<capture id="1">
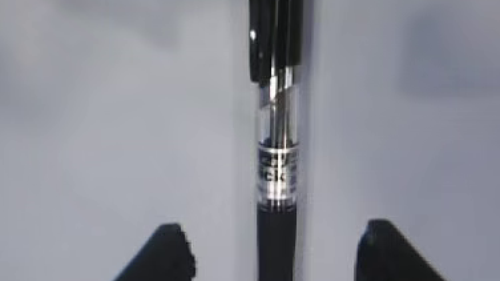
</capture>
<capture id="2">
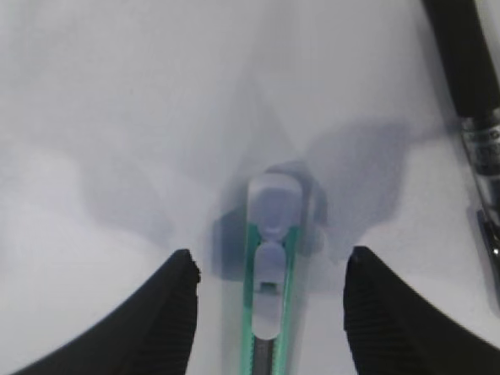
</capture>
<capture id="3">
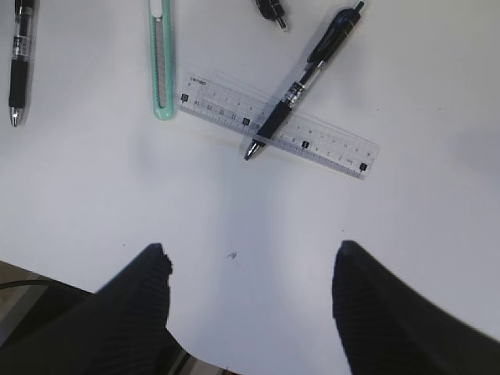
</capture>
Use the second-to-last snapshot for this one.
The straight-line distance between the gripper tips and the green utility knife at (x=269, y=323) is 21 mm.
